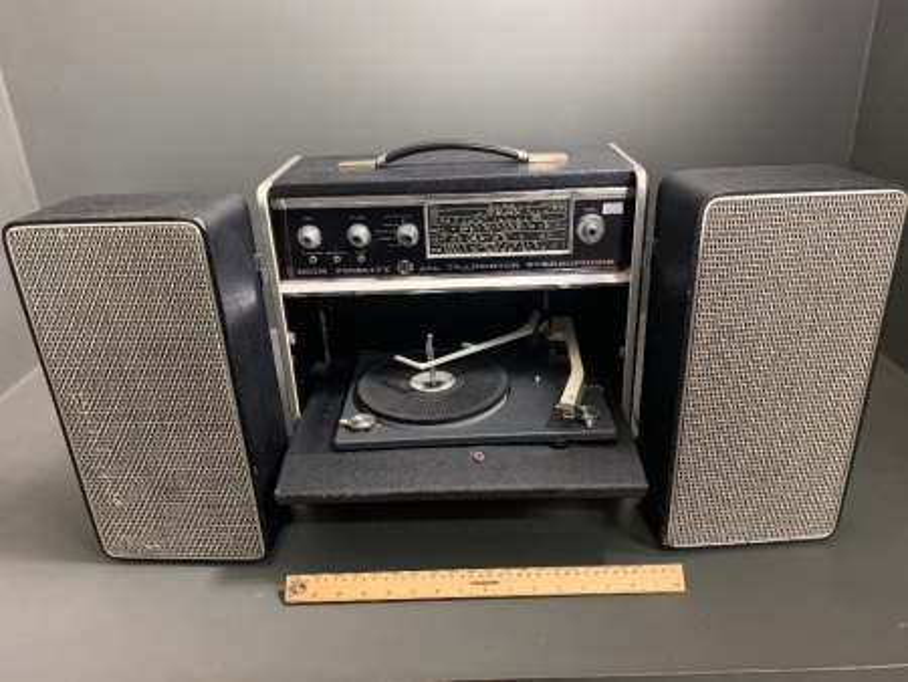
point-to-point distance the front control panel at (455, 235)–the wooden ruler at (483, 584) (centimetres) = 31.4
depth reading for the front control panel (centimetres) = 88.1
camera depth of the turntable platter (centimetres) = 91.7
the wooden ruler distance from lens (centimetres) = 83.1
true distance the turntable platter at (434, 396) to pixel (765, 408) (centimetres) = 30.2
